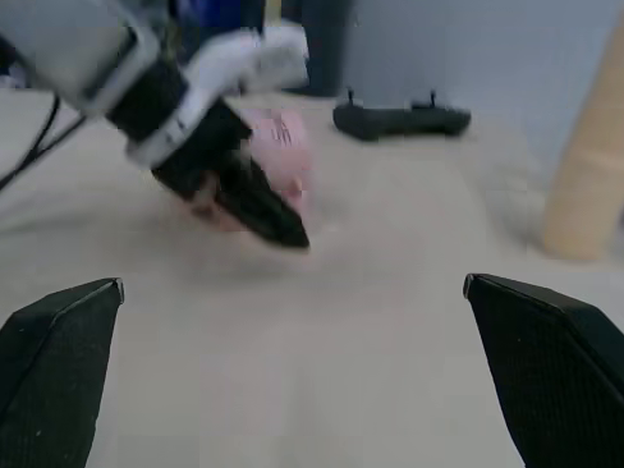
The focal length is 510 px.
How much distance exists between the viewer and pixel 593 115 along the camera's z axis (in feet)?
1.210

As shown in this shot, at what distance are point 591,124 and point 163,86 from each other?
29.5cm

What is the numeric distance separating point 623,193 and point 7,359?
1.361 ft

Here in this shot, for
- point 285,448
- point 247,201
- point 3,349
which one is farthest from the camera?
point 247,201

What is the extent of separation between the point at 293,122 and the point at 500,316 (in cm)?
30.8

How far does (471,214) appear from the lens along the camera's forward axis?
45.5cm

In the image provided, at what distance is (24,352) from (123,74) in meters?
0.219

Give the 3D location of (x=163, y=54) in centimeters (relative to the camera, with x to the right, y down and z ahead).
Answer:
(-7.9, -9.6, 26.6)

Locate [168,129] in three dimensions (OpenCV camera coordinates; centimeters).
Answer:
(-7.8, -5.6, 26.8)

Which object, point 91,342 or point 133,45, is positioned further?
point 133,45

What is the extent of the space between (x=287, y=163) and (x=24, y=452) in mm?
309

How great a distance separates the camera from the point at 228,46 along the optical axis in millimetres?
288

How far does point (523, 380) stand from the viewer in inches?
3.26

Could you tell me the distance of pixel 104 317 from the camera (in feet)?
0.295

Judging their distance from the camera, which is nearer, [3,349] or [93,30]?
[3,349]

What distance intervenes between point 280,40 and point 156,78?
0.076 m

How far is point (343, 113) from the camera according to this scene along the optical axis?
0.609 meters

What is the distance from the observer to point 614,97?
358 millimetres

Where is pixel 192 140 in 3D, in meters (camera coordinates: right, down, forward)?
(-0.067, -0.052, 0.278)

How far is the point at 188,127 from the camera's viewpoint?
0.271m

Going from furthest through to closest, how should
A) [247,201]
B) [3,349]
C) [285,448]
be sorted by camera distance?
1. [247,201]
2. [285,448]
3. [3,349]

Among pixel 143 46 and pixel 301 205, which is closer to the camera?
pixel 143 46

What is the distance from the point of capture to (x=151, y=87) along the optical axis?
259 mm
